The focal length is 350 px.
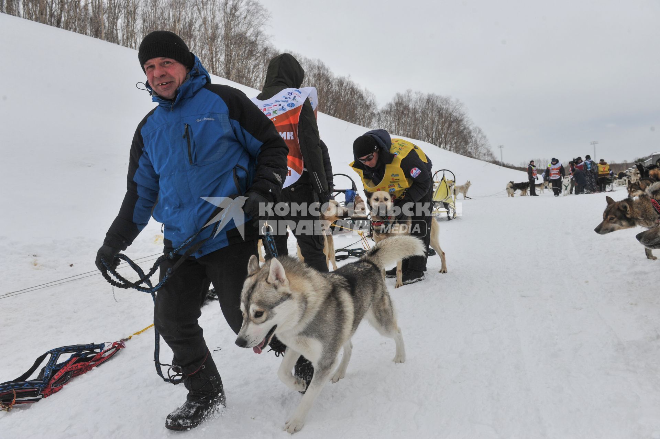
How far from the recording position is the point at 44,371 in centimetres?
226

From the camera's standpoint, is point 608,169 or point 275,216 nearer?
point 275,216

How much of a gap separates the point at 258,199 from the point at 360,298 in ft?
3.16

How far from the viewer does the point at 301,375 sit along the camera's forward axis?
221 centimetres

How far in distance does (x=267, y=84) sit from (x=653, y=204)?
4.02m

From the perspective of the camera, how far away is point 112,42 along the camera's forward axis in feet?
66.3

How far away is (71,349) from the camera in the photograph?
2459 millimetres

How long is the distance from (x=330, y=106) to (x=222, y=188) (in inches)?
1395

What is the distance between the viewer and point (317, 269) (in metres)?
2.71

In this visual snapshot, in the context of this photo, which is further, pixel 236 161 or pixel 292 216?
pixel 292 216

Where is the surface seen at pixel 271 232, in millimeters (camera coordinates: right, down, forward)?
(-351, 80, 2094)

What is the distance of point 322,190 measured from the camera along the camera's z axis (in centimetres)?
267

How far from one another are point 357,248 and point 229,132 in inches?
192

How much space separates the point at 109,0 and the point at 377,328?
2690cm

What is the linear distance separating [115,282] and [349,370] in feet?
5.20

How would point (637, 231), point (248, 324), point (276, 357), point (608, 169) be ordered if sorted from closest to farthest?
point (248, 324) < point (276, 357) < point (637, 231) < point (608, 169)

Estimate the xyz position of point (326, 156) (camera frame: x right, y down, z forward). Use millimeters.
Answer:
(-36, -618, 3471)

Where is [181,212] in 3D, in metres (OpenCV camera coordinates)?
(-0.77, -0.04, 1.83)

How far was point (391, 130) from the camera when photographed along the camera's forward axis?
44.4 metres

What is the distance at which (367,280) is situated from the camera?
242 cm

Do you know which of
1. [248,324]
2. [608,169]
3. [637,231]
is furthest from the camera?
[608,169]

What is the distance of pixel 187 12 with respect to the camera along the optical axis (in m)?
23.3

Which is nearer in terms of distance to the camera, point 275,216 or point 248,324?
point 248,324
